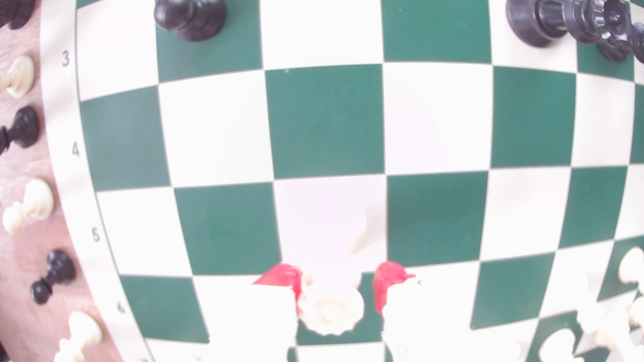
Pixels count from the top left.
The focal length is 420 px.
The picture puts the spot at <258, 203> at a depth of 14cm.
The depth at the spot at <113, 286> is 15cm.
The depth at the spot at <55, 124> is 12cm.
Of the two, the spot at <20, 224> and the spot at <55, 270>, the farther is the spot at <55, 270>.
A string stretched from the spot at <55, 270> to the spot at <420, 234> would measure 16cm.
